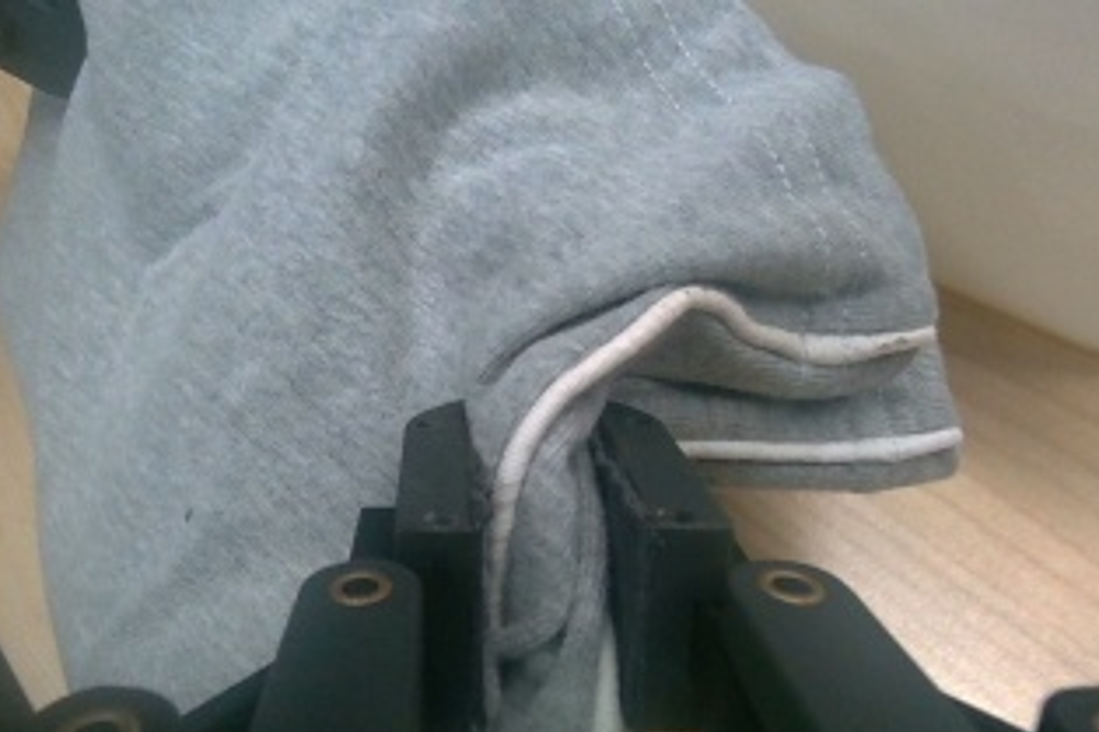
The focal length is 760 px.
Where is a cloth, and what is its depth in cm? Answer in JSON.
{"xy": [376, 208], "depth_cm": 10.7}
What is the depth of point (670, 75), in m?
0.11
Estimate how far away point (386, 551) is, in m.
0.08
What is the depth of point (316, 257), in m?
0.11
